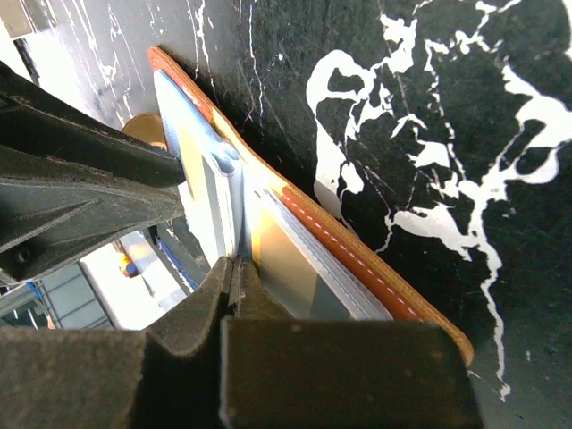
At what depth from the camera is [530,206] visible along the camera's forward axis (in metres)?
0.068

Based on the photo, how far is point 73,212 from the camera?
0.486ft

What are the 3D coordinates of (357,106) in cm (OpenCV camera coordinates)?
(1.6, -2.4, 8.7)

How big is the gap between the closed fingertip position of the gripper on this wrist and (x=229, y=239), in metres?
0.010

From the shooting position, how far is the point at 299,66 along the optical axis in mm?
95

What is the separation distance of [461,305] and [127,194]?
124 millimetres

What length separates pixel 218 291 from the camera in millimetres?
101

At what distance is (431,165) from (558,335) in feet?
0.129

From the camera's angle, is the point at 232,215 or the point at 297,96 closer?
the point at 297,96

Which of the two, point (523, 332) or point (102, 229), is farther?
point (102, 229)

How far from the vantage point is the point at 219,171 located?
129 millimetres

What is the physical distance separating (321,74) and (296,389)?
7.7 cm

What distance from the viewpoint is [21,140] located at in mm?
152

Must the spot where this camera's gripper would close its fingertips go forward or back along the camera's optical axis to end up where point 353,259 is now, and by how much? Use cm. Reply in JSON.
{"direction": "back", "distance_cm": 5.0}

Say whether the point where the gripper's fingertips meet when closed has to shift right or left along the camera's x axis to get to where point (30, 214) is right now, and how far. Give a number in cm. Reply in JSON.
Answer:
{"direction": "left", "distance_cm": 8.2}

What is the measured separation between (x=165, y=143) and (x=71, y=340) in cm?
18.2

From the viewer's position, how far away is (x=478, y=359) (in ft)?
0.317

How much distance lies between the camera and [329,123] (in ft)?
0.318

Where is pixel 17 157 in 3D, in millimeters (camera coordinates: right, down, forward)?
(-95, -20, 129)

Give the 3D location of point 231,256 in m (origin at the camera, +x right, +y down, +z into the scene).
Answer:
(-0.021, 0.016, 0.147)

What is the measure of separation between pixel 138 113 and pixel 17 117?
0.234 ft

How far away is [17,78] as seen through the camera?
147mm

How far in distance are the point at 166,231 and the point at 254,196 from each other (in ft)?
0.822

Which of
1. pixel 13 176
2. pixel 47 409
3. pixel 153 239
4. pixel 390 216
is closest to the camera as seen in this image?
pixel 47 409

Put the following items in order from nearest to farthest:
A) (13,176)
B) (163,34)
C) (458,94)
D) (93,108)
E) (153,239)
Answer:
(458,94) → (13,176) → (163,34) → (93,108) → (153,239)

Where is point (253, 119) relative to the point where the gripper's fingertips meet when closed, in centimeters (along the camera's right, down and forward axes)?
(1.0, -5.0, -2.3)

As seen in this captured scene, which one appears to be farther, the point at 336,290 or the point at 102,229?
the point at 102,229
